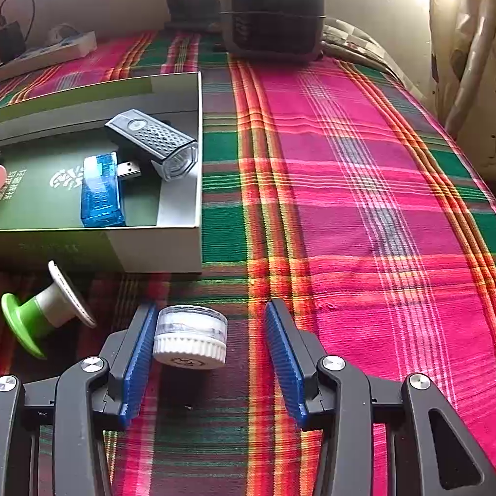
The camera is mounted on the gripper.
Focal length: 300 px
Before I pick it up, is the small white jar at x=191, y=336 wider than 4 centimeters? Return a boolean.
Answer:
false
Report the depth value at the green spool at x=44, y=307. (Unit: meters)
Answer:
It's about 0.106 meters away.
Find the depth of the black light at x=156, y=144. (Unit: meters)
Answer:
Looks like 0.164 meters.
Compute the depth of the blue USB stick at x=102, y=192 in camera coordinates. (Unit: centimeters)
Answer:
It's roughly 15.3 centimeters from the lens.
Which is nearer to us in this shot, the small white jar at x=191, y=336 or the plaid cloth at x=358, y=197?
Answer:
The small white jar, I think.
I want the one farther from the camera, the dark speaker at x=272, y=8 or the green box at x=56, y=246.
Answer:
My answer is the dark speaker.
